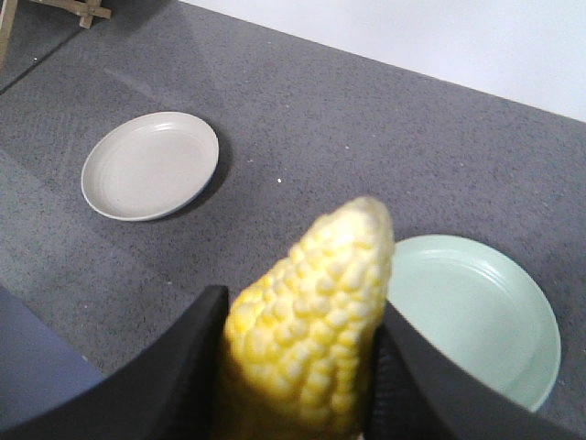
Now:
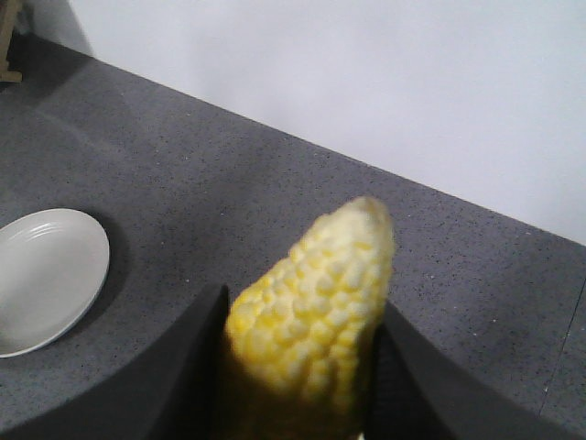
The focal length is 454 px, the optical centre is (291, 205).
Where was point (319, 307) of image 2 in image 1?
moved
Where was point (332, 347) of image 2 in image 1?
moved
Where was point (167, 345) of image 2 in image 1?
on the gripper
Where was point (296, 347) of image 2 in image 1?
moved
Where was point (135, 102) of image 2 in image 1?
[218, 34]
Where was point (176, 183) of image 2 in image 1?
[262, 99]
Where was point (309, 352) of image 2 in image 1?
moved
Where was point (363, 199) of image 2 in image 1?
moved
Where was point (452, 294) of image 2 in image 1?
[521, 183]
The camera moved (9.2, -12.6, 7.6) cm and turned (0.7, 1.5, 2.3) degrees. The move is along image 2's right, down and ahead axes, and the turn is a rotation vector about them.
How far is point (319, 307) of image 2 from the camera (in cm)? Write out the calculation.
Match in image 1: it moved, so can't triangulate
Depth by eye ≈ 8.9 cm
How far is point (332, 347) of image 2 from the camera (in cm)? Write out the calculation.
Match in image 1: it moved, so can't triangulate
Depth by eye ≈ 9.0 cm
